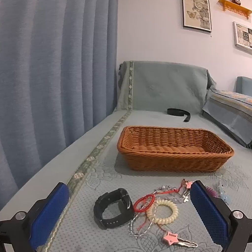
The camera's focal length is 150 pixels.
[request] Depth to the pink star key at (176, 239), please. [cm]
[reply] Somewhere near 15.4 centimetres.
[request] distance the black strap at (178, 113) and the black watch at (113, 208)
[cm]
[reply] The distance is about 101.8 centimetres.
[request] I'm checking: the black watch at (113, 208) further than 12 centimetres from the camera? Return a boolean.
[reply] True
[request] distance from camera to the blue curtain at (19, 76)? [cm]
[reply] 34.7 centimetres, roughly.
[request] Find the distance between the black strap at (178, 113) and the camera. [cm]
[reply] Looks like 112.4 centimetres.
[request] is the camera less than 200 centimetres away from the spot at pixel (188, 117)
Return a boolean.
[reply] True
